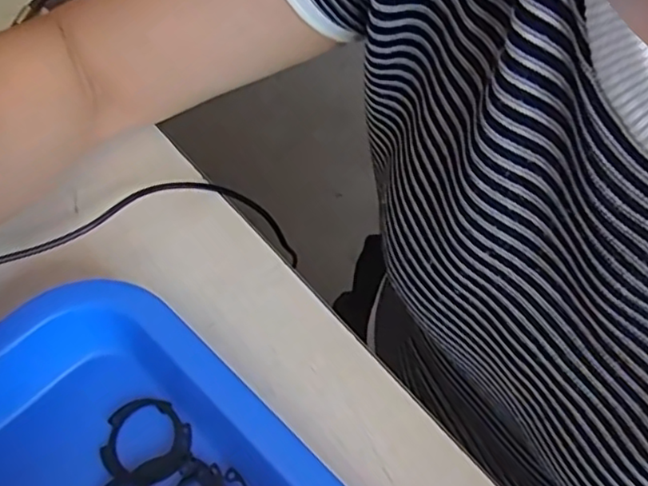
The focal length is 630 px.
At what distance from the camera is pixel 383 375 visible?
307 mm

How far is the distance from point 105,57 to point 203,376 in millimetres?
165

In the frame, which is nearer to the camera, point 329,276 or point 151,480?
point 151,480

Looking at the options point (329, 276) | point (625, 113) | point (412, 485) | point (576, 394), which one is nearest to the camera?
point (625, 113)

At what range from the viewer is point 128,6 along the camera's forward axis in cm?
31.1

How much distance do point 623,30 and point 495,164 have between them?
62 millimetres

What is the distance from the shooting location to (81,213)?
355mm

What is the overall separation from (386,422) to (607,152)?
0.165 metres

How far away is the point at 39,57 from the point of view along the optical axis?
30.3 cm

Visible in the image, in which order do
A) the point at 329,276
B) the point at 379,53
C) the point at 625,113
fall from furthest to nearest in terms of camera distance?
the point at 329,276 → the point at 379,53 → the point at 625,113

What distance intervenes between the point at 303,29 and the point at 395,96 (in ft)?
0.199

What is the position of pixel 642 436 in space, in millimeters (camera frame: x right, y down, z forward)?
(105, 63, 208)

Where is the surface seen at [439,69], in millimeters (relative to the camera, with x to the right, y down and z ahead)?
(45, -68, 245)

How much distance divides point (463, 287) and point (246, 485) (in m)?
0.125

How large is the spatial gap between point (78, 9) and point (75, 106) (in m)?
0.049

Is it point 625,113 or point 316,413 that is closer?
point 625,113

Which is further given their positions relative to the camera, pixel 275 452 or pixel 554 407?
pixel 275 452

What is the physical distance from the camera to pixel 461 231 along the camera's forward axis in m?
0.242

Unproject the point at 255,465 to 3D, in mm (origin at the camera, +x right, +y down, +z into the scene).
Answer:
(-29, 96, 276)

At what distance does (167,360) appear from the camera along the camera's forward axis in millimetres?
292

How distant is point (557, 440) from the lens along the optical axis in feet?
0.809

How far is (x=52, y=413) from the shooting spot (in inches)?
11.63

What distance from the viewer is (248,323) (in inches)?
12.64
